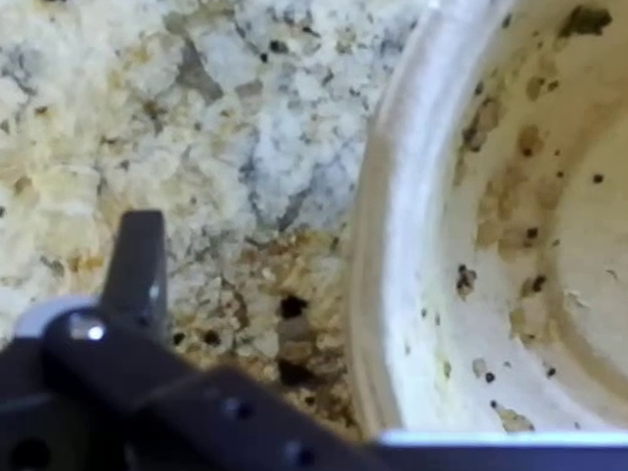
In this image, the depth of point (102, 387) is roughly 0.105 m.
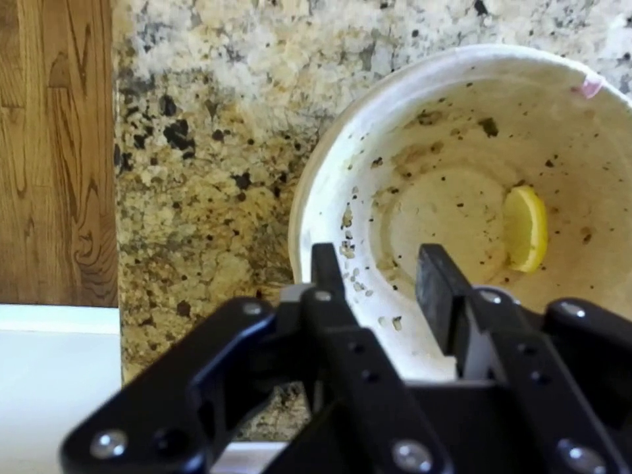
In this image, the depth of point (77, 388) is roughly 0.963 m.
